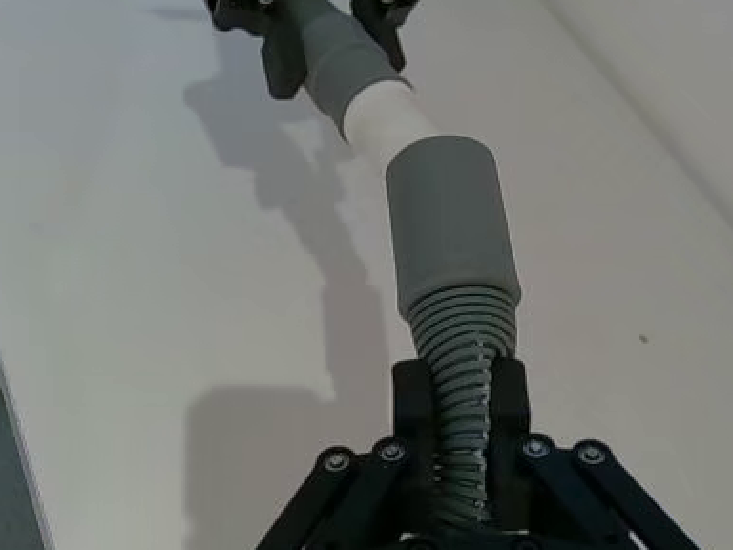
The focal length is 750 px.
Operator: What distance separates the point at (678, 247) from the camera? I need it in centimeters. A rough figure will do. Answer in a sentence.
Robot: The camera is separated from the point at (678, 247) by 44 cm.
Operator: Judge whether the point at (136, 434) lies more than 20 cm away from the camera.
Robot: Yes
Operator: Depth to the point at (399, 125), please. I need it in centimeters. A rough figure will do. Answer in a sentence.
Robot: From the lens, the point at (399, 125) is about 21 cm away.
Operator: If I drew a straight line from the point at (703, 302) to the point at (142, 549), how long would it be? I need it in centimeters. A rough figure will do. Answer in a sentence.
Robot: As the crow flies, the point at (703, 302) to the point at (142, 549) is 32 cm.
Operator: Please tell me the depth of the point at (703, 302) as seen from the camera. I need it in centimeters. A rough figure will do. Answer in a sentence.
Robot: The camera sees the point at (703, 302) at a depth of 42 cm.
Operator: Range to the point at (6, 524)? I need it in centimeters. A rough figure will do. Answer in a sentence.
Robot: The point at (6, 524) appears at a camera distance of 84 cm.
